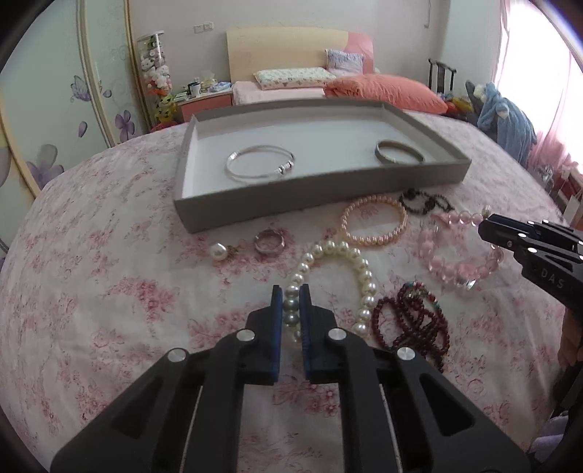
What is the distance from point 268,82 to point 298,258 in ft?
5.831

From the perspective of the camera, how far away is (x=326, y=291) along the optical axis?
0.453ft

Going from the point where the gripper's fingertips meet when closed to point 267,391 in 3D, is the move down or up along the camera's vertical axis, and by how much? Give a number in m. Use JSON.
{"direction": "down", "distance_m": 0.047}

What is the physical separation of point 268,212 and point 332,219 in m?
0.051

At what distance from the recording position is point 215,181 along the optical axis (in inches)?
8.23

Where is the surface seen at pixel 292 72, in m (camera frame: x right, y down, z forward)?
(0.017, -1.421, 1.543)

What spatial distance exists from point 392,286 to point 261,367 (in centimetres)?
10.9

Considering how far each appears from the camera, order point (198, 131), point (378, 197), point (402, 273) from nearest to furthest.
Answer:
1. point (402, 273)
2. point (378, 197)
3. point (198, 131)

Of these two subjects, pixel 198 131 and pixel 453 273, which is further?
pixel 198 131

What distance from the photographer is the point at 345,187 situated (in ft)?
0.582

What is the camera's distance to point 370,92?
96.8 centimetres

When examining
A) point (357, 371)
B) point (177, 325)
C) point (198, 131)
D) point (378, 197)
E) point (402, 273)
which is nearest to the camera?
point (357, 371)

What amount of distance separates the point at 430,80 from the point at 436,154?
254.3cm

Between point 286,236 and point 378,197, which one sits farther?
point 378,197

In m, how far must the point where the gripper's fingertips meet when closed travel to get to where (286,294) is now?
0.002

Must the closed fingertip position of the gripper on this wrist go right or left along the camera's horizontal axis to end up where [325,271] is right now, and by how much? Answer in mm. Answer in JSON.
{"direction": "right", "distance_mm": 24}

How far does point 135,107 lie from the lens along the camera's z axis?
4.505 feet

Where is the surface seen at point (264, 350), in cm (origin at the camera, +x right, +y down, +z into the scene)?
(-0.9, 4.0, 7.1)

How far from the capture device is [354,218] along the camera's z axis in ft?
0.590

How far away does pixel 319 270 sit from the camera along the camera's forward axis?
5.83 inches

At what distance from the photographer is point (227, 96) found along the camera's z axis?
5.043 ft

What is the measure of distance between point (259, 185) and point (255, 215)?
0.030m

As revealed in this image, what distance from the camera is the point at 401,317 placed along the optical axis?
123mm

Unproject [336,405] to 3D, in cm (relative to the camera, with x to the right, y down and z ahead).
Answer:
(2.4, 8.9, 9.2)

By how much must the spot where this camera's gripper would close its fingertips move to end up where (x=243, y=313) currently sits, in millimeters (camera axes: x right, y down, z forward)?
(-29, 11, -2)

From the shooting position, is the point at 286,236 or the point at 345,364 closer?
the point at 345,364

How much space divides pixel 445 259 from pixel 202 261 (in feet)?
0.626
